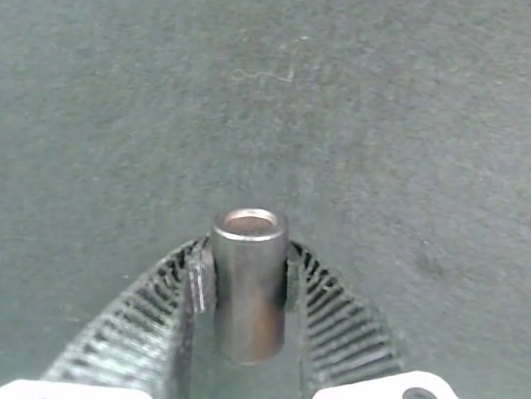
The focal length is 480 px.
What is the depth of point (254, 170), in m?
0.164
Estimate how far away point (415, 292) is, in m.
0.157
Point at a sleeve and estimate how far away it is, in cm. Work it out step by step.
Position in the image: (250, 293)
Edges: (247, 209), (259, 361)
Size in the image = sqrt((259 - 247)^2 + (361 - 209)^2) = 152 px
Physical size: about 3.9 cm
Depth = focal length * physical size / size in the image = 480 * 3.9 / 152 = 12.3 cm
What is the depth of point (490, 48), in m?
0.167
